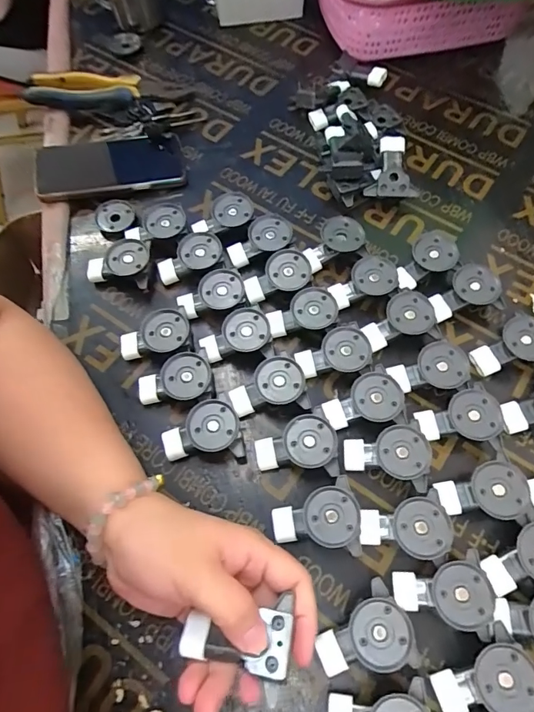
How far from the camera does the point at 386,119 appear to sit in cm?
50.8

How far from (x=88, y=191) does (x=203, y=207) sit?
124 millimetres

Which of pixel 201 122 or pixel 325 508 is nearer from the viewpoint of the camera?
pixel 325 508

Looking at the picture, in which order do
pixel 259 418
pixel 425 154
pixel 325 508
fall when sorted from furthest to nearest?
pixel 425 154 → pixel 259 418 → pixel 325 508

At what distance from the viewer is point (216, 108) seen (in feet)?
1.777

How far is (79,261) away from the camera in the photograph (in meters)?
0.454

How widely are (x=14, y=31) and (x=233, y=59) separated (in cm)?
60.9

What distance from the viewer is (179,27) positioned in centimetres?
59.9

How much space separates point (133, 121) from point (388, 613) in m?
0.557

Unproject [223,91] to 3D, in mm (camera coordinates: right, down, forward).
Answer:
(-55, -333, 556)

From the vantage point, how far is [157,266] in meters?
0.449

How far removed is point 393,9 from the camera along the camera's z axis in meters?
0.505

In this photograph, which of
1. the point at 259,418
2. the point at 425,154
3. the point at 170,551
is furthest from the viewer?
the point at 425,154

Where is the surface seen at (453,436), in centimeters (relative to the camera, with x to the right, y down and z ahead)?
(16.2, 7.0, 38.4)

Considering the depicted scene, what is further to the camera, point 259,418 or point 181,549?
point 259,418

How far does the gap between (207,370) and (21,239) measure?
0.541 m

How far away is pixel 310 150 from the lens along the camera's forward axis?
0.515 metres

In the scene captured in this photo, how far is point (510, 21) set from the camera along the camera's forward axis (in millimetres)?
571

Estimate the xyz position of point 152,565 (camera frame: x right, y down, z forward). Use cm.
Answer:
(-6.6, 12.0, 25.3)

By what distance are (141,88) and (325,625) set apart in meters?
0.598

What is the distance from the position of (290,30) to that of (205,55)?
0.122 m

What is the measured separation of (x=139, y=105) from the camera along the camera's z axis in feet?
1.690

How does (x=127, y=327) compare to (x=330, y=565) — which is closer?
(x=330, y=565)
